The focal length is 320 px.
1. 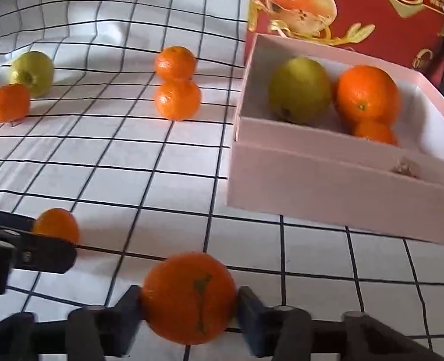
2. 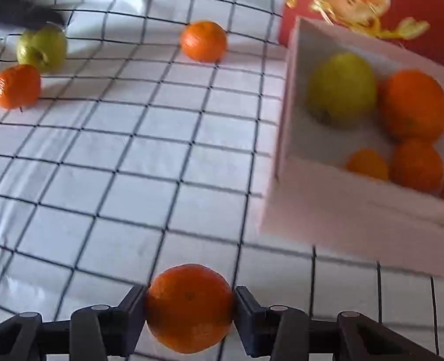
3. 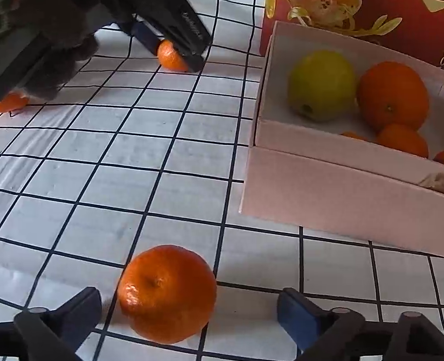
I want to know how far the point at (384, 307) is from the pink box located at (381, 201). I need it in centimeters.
Approximately 5.9 centimetres
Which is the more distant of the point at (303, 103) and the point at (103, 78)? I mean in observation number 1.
The point at (103, 78)
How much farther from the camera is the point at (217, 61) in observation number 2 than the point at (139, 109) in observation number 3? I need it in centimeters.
5.3 centimetres
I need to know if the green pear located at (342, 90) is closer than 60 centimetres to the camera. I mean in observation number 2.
Yes
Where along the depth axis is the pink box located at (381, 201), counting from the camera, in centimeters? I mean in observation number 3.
Approximately 16.6 centimetres
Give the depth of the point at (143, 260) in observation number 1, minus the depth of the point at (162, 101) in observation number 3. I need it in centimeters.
-11.0 centimetres
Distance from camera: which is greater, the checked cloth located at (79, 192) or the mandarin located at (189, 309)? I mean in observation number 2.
The checked cloth
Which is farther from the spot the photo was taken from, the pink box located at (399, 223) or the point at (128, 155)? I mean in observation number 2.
The point at (128, 155)
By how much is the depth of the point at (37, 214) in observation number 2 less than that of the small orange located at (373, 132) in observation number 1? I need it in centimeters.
5.3 centimetres
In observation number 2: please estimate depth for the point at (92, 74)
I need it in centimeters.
Approximately 30.6 centimetres
